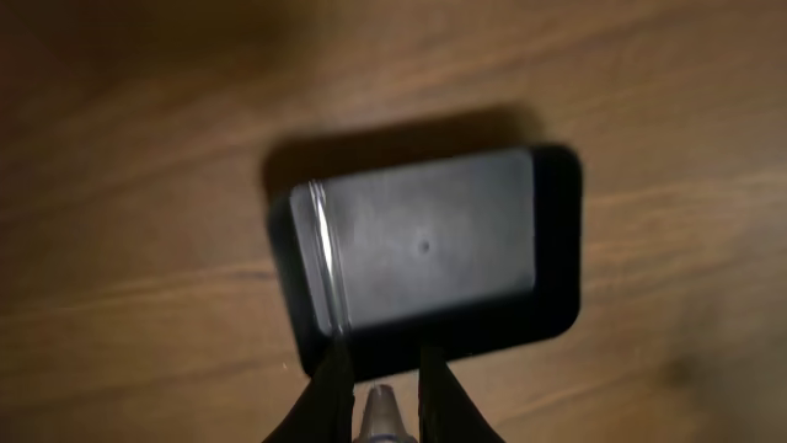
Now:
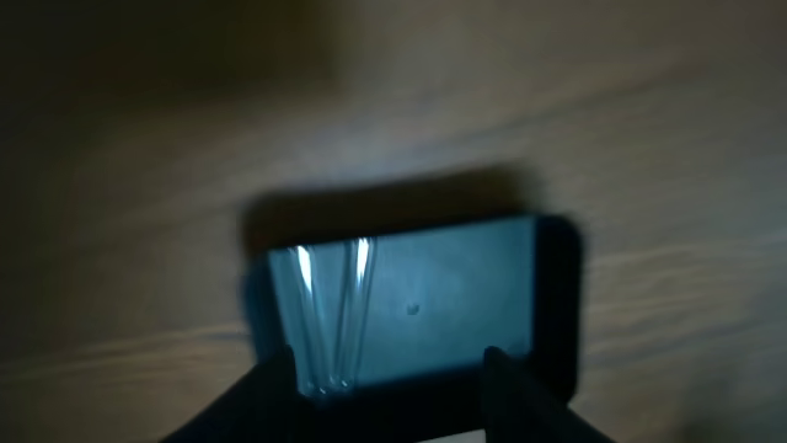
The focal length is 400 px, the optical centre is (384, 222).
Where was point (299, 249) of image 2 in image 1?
[312, 184]
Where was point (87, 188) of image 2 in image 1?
[114, 129]
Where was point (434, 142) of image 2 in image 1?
[439, 83]
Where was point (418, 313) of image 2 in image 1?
[428, 250]
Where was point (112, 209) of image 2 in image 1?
[138, 150]
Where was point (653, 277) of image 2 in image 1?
[644, 215]
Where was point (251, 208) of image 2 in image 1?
[269, 148]
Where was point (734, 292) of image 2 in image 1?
[718, 230]
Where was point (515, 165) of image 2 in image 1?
[515, 106]
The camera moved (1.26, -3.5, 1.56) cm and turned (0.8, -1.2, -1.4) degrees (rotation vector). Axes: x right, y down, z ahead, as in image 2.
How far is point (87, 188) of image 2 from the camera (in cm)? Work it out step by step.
Same point in image 1: (114, 129)
Lens distortion: small
Without the rotation = (114, 129) rotated by (-0.8, 1.2, 1.4) degrees = (129, 130)
Disparity in y = 130 - 188 = -58 px
Pixels from centre = 130 - 222 = -92 px
Depth = (focal length × move down - pixels from centre × move ahead) / disparity = (400 × (-3.5) - (-92) × 1.56) / (-58) = (-1400 - (-143.52)) / (-58) = -1256.48 / (-58) = 21.7 cm
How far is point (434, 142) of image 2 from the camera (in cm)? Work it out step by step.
Same point in image 1: (439, 83)
Lens distortion: small
Without the rotation = (439, 83) rotated by (-0.8, 1.2, 1.4) degrees = (451, 90)
Disparity in y = 90 - 142 = -52 px
Pixels from centre = 90 - 222 = -132 px
Depth = (focal length × move down - pixels from centre × move ahead) / disparity = (400 × (-3.5) - (-132) × 1.56) / (-52) = (-1400 - (-205.92)) / (-52) = -1194.08 / (-52) = 23.0 cm
